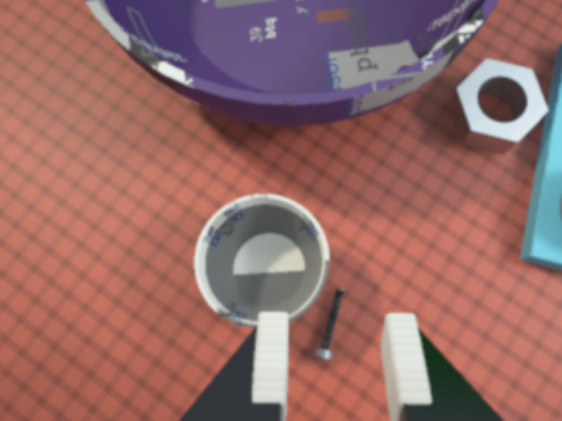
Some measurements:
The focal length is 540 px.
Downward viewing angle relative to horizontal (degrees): 77
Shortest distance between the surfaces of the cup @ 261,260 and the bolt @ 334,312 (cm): 1.1
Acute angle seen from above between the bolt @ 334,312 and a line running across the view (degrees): 74
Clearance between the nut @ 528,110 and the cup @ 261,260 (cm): 7.5
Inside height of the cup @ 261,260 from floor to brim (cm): 3.0
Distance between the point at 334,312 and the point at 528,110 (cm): 11.1
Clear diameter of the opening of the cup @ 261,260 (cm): 4.4
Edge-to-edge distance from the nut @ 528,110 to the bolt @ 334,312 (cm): 7.9
